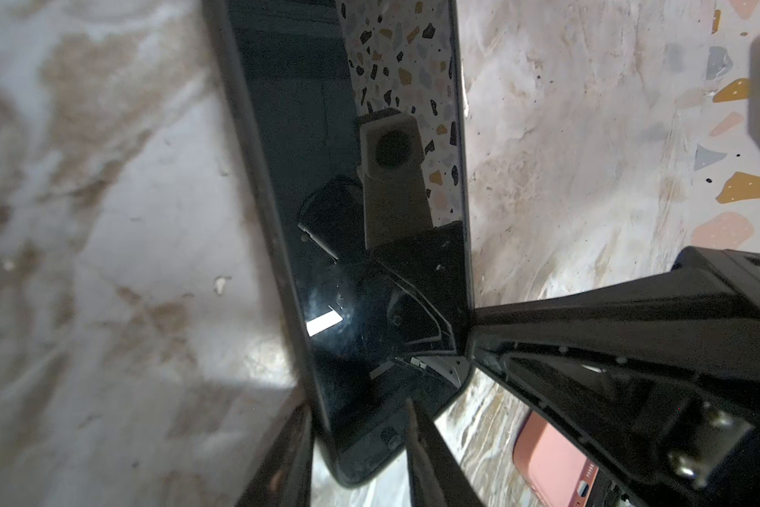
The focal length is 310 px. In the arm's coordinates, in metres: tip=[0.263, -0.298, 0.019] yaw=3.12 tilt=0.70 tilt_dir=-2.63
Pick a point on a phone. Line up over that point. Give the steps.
Phone: at (393, 292)
Going straight down, the gripper lands at: (339, 410)
Offset right in the image: about 0.022 m
Offset up in the image: about 0.033 m
Image right, in the arm's axes = (cos(yaw), sin(yaw)) = (cos(3.12), sin(3.12)) = (-1.000, 0.022)
Image up, in the arm's axes = (-sin(yaw), cos(yaw)) = (-0.022, -1.000)
Move = offset right * image right + offset up * image up = 0.022 * (-1.000, 0.022) + 0.033 * (-0.022, -1.000) = (-0.023, -0.033) m
New position = tip + move = (0.263, -0.298) + (-0.023, -0.033) = (0.240, -0.331) m
Length of the move = sqrt((-0.023)^2 + (-0.033)^2) = 0.040 m
Lined up before the move (within 0.02 m)? 0.040 >= 0.02, so no
